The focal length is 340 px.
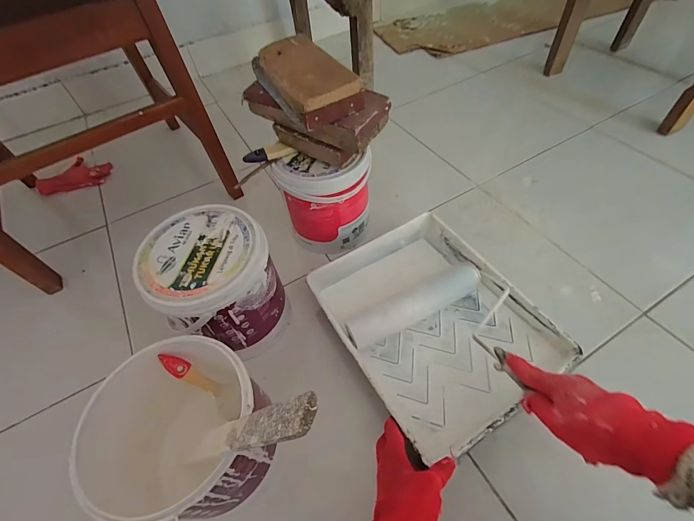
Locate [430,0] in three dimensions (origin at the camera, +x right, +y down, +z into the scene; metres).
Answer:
(0.366, -1.135, 1.468)

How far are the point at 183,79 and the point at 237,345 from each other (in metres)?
0.476

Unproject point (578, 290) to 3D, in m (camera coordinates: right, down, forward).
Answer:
(0.424, 0.056, 0.616)

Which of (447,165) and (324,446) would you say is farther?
(447,165)

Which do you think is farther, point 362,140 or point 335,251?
point 335,251

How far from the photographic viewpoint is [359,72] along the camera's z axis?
2.668ft

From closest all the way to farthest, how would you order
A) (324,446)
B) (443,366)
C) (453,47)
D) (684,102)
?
(443,366) < (324,446) < (684,102) < (453,47)

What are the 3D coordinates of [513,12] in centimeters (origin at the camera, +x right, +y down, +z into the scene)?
(67.8, -101.0, 136.5)

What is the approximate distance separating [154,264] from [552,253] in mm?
693

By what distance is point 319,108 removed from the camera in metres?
0.444

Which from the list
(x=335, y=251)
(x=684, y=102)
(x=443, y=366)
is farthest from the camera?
(x=684, y=102)

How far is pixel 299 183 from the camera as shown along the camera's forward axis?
0.560 metres

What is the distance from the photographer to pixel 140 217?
851 mm

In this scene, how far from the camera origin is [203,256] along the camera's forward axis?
0.462 m

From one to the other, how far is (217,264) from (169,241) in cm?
8.9

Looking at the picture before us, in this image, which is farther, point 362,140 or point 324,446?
point 324,446

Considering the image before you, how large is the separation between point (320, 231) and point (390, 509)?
1.435ft

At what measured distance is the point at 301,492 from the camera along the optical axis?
1.826 feet

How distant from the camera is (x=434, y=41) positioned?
1227mm

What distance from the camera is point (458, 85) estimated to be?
114.8 centimetres

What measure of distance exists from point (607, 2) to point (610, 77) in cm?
24.5

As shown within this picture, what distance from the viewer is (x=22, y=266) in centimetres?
64.2

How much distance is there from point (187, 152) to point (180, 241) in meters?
0.696
